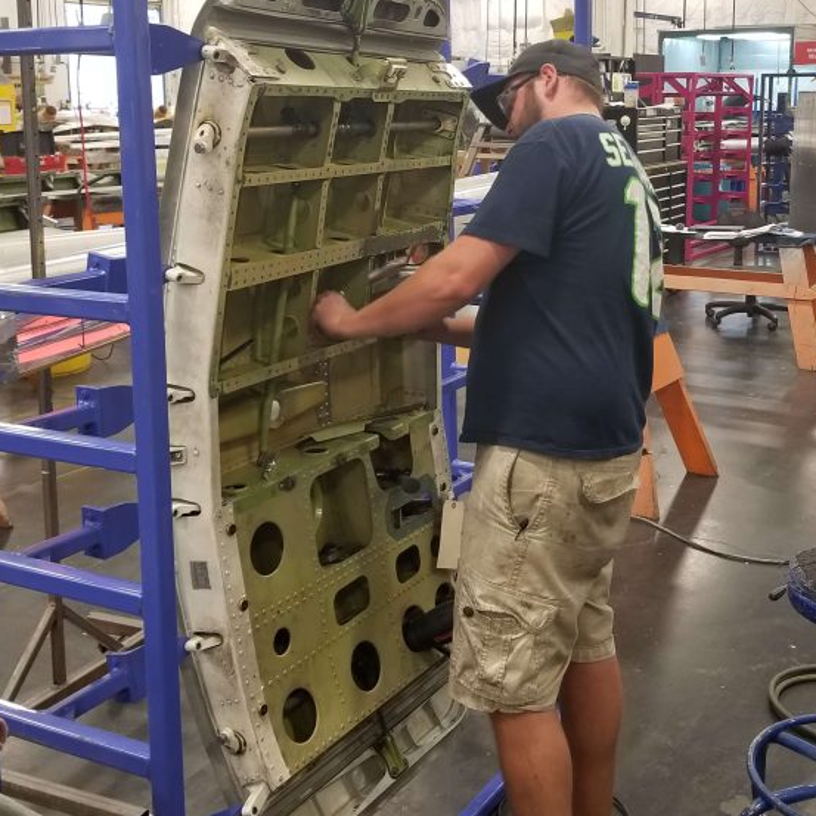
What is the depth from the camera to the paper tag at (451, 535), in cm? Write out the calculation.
Opposite edges: (454, 498), (447, 571)
True span across the view ≈ 18.6 cm
Span in the image = √((454 − 447)² + (571 − 498)²) = 73 px
Focal length ≈ 1110 px
Depth = focal length × true span ÷ span in the image = 1110 × 18.6 ÷ 73 = 282.8 cm
